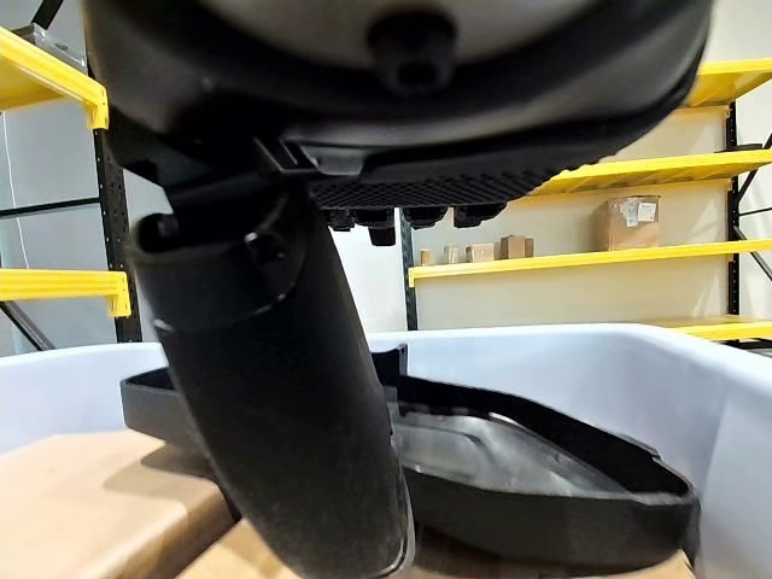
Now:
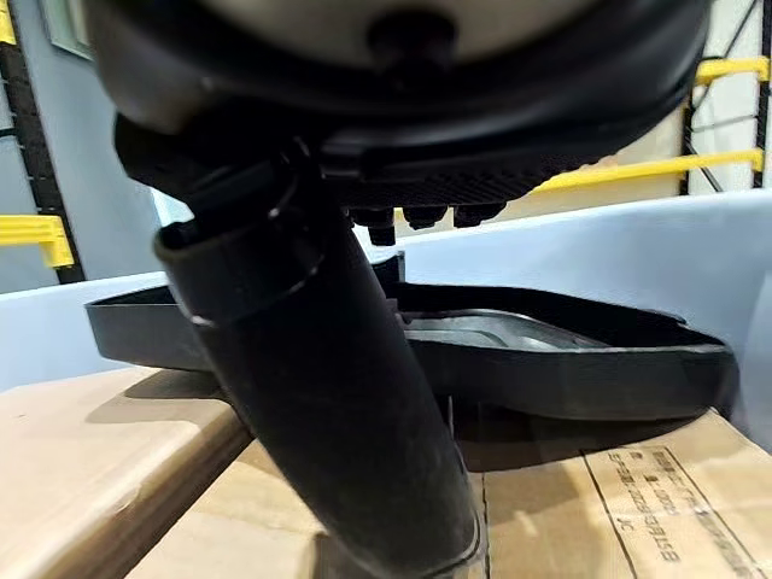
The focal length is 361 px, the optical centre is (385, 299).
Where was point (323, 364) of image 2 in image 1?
moved
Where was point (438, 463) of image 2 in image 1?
on the gripper
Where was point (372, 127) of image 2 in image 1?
on the gripper
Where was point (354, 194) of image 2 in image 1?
on the gripper
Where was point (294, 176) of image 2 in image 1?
on the gripper
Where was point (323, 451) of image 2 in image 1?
on the gripper
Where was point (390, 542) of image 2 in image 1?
moved
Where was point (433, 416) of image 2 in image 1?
on the gripper
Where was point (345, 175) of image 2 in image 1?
on the gripper
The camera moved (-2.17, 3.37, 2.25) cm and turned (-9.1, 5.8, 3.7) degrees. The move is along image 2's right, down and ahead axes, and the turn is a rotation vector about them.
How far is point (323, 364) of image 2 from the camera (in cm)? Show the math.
Same point in image 1: it moved, so can't triangulate
Depth: about 6.8 cm
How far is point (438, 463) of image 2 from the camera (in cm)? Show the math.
Same point in image 1: it moves with the camera, so can't triangulate
Depth: about 8.8 cm
